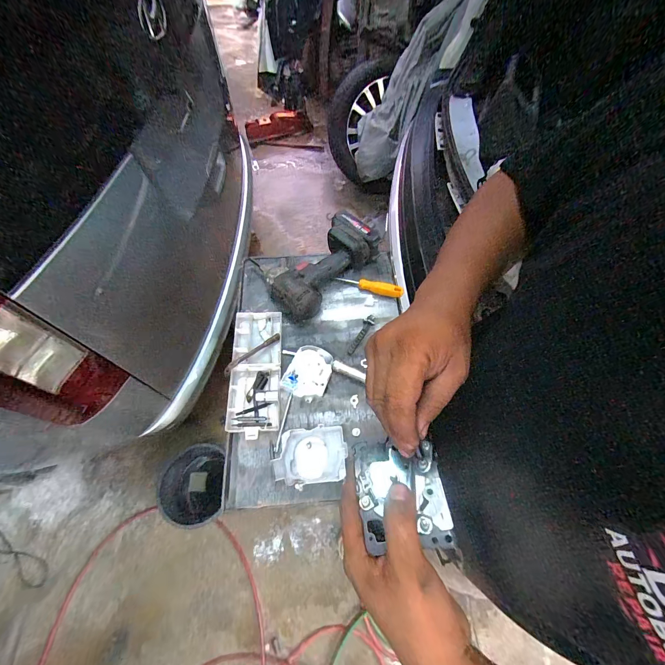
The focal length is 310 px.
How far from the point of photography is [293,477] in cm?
47.4

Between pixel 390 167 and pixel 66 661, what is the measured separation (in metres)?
2.388

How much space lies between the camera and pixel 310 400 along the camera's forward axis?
53.5 centimetres

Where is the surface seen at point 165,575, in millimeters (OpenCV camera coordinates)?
(-590, 858, 1097)

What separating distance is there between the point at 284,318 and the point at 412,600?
467 mm

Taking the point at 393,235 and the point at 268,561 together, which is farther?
the point at 393,235

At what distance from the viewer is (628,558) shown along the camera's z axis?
0.158 metres

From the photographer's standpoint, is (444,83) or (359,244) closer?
(359,244)

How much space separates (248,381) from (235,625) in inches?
41.45

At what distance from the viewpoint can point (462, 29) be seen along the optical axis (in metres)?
1.410

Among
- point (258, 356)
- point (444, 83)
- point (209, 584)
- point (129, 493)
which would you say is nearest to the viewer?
point (258, 356)

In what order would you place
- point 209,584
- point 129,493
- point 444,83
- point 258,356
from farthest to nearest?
point 444,83 → point 129,493 → point 209,584 → point 258,356

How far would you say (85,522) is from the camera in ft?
3.903

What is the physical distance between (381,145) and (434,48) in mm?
532

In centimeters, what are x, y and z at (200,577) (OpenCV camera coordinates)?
(-47.3, 87.6, 110.7)

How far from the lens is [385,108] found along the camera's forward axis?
1.620m

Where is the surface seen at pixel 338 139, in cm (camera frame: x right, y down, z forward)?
(4.2, -123.9, 198.6)

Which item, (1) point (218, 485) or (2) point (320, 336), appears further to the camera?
(1) point (218, 485)

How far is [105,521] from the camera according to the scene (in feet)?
3.899

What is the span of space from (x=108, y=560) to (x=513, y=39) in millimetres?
2539

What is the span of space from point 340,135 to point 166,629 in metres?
2.501

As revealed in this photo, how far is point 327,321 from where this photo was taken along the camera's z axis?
60.3 cm

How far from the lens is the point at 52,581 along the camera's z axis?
112.6cm
